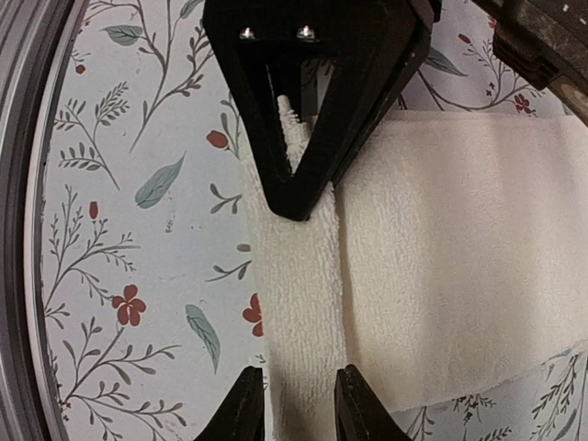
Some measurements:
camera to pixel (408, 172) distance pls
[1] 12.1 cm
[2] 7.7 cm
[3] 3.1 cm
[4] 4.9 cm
[1]
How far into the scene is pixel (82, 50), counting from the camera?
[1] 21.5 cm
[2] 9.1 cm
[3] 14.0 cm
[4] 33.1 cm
[3]
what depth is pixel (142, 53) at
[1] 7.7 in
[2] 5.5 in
[2]
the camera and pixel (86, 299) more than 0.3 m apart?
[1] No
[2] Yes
[1]
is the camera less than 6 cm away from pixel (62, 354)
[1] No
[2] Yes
[1]
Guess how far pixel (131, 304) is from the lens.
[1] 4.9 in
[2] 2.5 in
[1]
